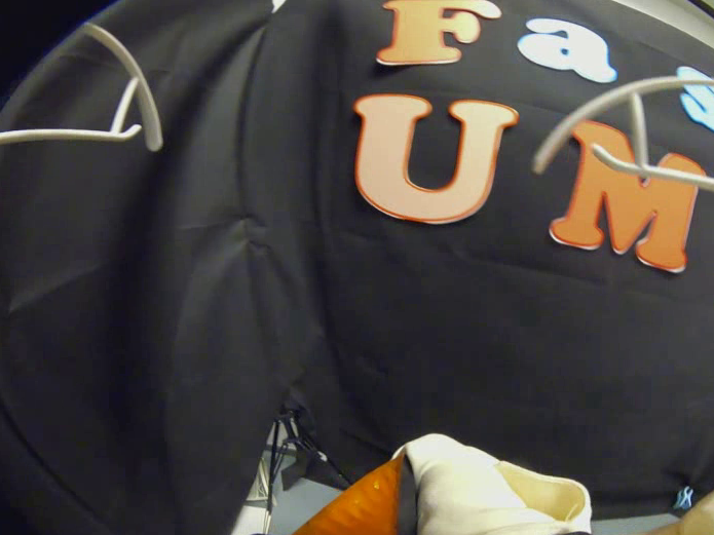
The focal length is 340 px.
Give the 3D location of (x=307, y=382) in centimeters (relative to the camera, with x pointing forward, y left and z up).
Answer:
(86.8, 14.9, -35.9)

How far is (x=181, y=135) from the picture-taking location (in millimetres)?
521

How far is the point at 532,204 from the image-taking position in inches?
22.41

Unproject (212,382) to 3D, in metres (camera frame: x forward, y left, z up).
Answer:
(0.628, 0.327, -0.266)

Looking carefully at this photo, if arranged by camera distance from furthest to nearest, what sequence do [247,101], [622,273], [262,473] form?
[262,473] > [247,101] > [622,273]

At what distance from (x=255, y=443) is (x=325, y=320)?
43.2cm

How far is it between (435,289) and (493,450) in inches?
23.39

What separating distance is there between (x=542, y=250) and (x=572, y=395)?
44.5 centimetres

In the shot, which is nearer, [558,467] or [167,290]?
[167,290]

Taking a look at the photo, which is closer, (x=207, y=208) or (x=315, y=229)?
(x=207, y=208)

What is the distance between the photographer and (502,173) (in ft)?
1.897

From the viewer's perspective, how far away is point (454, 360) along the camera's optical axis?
72.4 cm

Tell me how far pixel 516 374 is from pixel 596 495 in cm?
75.9

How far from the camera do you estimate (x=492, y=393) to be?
0.712 m

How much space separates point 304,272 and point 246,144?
376 mm

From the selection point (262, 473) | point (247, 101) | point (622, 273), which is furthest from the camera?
point (262, 473)

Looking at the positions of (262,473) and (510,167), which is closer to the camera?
(510,167)

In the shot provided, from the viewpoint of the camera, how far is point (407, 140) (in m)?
0.632

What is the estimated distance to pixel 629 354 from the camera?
0.555m

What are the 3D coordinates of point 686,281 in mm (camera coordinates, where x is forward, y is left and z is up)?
(454, -719, -4)

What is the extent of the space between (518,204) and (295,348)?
2.147 ft

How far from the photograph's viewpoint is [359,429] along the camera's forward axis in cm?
92.9

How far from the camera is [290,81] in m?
0.684
